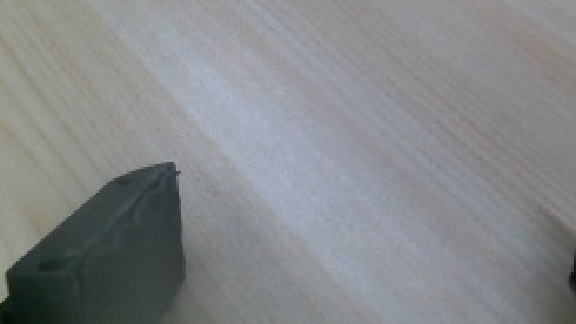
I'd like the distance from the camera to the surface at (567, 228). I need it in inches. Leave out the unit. 4.0
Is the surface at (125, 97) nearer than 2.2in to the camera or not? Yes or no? No
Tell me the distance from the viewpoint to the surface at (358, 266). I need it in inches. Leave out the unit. 4.0
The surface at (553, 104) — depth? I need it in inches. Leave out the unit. 4.6
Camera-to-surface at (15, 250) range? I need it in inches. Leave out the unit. 4.4
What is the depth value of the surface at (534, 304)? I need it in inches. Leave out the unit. 3.8
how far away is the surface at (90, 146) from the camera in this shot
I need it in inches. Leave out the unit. 4.8
